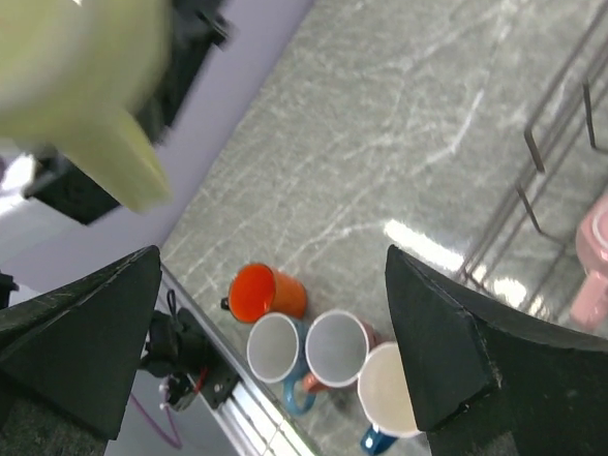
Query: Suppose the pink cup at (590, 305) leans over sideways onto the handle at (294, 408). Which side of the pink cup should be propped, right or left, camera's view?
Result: Left
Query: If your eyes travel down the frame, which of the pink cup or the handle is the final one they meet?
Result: The handle
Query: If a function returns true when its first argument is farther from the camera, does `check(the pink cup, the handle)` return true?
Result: No
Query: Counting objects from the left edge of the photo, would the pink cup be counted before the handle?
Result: No
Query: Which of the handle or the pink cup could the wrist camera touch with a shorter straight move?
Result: The pink cup
